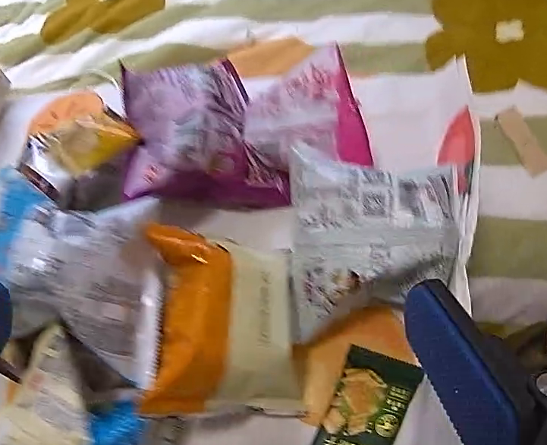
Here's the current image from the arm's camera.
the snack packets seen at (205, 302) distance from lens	0.25 metres
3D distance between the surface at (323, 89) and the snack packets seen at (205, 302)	0.17 metres
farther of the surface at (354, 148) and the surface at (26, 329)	the surface at (354, 148)
